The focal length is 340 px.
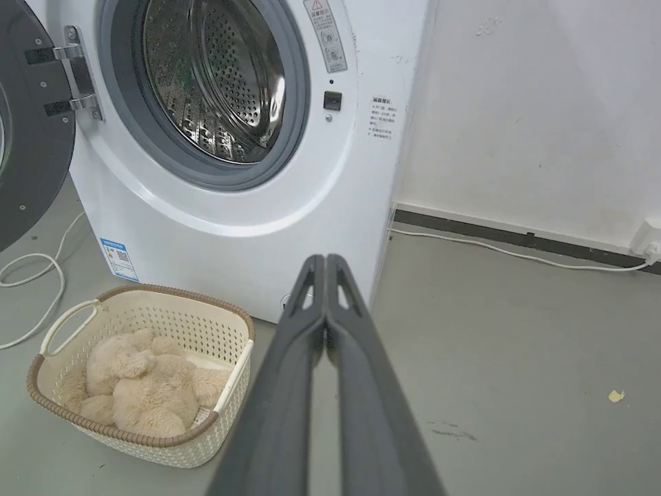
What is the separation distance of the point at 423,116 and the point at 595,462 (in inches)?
31.25

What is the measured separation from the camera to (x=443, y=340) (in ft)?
2.41

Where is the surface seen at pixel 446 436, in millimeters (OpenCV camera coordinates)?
(196, 318, 577)

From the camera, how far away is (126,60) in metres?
0.51

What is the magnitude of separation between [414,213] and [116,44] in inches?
32.71

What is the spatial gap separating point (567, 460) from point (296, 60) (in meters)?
0.74

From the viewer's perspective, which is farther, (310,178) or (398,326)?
(398,326)

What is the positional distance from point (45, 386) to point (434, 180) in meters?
0.96

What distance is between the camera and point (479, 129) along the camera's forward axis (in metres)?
0.87

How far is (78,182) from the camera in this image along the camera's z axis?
2.032ft

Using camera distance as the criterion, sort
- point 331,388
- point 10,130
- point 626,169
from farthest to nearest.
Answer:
point 626,169
point 331,388
point 10,130

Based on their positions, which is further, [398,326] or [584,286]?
[584,286]

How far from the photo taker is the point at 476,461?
549mm

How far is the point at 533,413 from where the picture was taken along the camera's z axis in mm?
617

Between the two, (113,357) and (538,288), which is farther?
(538,288)

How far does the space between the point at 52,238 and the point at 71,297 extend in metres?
0.30

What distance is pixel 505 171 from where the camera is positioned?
0.91m

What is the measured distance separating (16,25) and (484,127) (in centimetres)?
92.1

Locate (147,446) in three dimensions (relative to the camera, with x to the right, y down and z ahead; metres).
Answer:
(-0.223, 0.243, 0.401)

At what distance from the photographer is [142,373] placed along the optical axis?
19.47 inches

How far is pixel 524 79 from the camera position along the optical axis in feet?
2.56

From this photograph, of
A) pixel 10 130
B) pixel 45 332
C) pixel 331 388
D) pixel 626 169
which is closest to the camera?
pixel 10 130

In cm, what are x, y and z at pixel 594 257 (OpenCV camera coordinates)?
(74.0, 2.8, 96.0)
